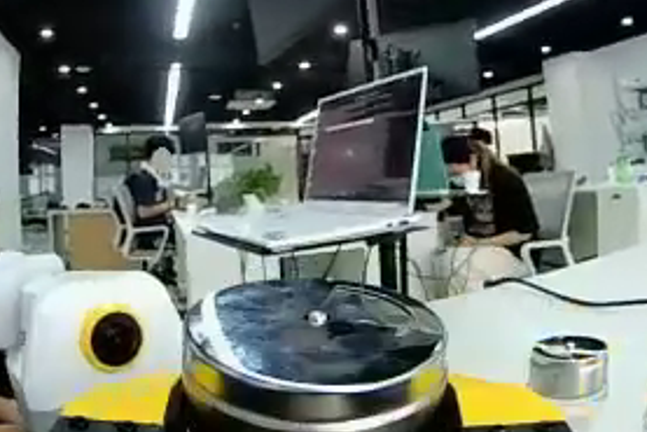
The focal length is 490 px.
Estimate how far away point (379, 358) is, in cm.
8.4
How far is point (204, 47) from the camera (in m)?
5.64
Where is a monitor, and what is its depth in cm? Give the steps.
Location: (367, 141)
Opposite edges: (360, 199), (370, 85)
Apparent size = √((370 - 360)² + (199 - 85)²) = 114 px
Real size ≈ 20.8 cm
Distance = focal length × real size / apparent size = 490 × 20.8 / 114 = 89.4 cm
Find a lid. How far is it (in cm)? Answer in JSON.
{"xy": [314, 381], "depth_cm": 7.6}
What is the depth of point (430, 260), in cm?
219.1
